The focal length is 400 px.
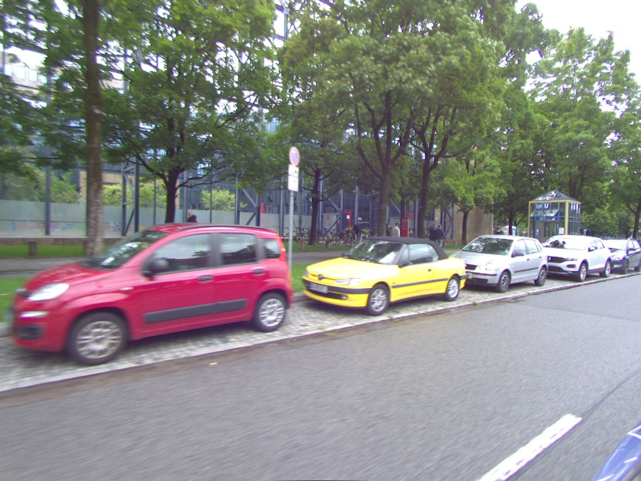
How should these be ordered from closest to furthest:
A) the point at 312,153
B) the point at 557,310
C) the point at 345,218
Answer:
the point at 557,310 < the point at 312,153 < the point at 345,218

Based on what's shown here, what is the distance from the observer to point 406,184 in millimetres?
24695

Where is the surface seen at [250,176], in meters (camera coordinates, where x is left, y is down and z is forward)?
(3.62, -3.21, 20.68)

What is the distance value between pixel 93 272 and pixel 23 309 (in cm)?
73

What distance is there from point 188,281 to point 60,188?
34.0m

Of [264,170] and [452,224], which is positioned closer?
[264,170]

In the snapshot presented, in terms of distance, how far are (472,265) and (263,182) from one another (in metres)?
12.4

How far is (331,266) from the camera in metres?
7.52

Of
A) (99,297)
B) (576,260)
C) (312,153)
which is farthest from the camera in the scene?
(312,153)

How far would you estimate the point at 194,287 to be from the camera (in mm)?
5087

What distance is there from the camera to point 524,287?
1114 cm

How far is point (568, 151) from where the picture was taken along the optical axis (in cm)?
3138

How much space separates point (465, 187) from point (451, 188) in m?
1.16

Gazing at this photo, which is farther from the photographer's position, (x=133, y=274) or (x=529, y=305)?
(x=529, y=305)

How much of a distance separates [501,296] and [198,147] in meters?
11.2

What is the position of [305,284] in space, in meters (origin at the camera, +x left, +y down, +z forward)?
(0.28, 0.83, 7.87)

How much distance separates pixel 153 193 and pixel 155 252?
75.0 ft

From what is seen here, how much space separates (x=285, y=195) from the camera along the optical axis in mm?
31950

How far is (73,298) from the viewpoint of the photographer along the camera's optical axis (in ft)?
13.9

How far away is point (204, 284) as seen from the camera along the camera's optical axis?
203 inches

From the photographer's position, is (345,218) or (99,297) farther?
(345,218)

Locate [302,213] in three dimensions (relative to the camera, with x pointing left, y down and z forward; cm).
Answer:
(151, -216, 3292)

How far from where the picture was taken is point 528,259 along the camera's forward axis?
36.8ft
